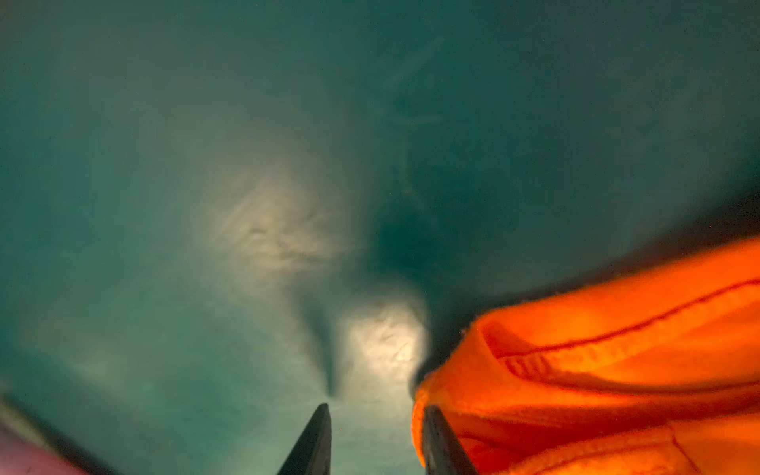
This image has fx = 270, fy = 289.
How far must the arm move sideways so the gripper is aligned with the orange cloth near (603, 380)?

75 millimetres right

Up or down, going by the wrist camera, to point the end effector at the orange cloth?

up

